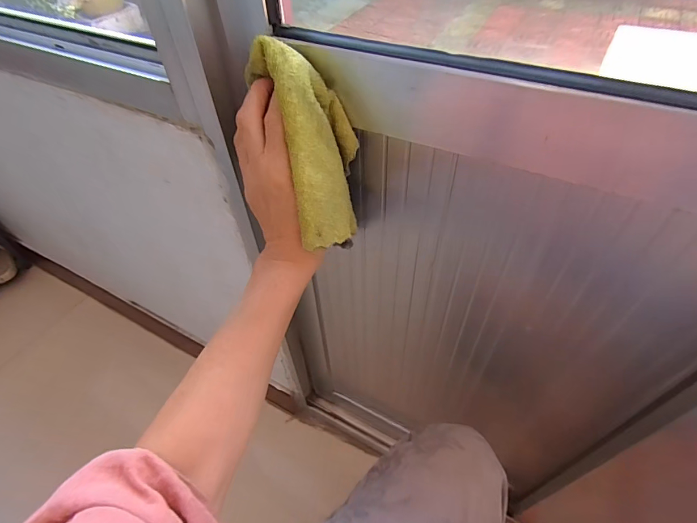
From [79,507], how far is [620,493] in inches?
36.57

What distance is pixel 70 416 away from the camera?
4.404ft

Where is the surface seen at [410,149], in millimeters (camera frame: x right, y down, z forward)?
(55, -99, 344)

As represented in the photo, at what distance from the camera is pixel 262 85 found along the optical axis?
32.5 cm

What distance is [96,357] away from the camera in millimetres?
1391

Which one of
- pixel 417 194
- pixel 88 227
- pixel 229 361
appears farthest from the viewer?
pixel 88 227

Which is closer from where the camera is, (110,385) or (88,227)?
(88,227)

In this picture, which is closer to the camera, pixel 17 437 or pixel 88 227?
pixel 88 227

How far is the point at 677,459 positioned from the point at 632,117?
2.047 feet

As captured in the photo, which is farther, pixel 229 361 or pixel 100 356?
pixel 100 356

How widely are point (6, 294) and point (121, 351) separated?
16.17 inches

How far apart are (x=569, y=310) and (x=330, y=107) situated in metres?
0.52

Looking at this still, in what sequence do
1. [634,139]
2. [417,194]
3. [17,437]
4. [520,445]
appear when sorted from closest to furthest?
[417,194] → [634,139] → [520,445] → [17,437]

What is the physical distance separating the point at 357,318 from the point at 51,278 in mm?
1118

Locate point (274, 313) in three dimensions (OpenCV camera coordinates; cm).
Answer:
(-6.3, 4.5, 33.4)

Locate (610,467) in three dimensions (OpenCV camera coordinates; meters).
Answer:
(0.522, 0.410, 0.777)

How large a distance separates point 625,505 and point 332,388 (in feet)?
2.04

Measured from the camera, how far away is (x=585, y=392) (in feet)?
2.31

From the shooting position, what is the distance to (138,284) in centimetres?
99.5

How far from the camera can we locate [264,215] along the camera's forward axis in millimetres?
346

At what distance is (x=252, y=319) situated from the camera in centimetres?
33.1

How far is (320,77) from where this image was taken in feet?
1.05

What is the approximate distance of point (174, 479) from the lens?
0.26 m
